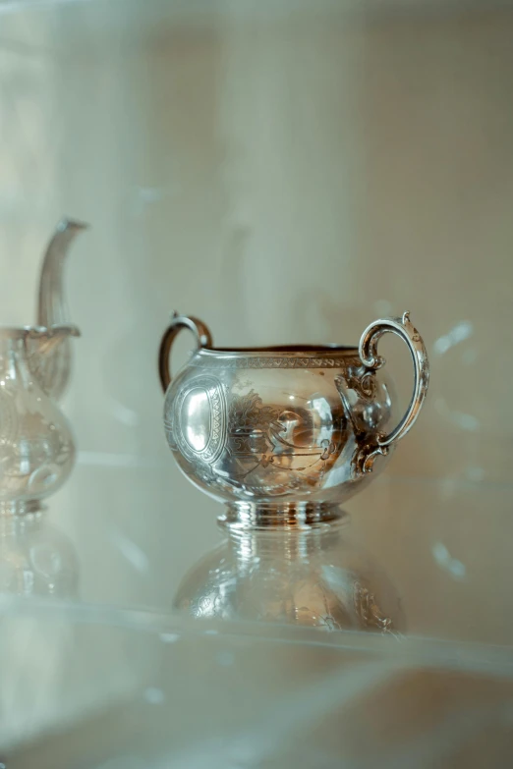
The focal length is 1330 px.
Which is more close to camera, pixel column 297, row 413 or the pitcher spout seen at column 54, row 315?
pixel column 297, row 413
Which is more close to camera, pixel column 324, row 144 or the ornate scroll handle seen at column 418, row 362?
the ornate scroll handle seen at column 418, row 362
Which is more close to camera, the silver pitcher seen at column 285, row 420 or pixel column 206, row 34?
the silver pitcher seen at column 285, row 420
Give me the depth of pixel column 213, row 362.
82.5cm
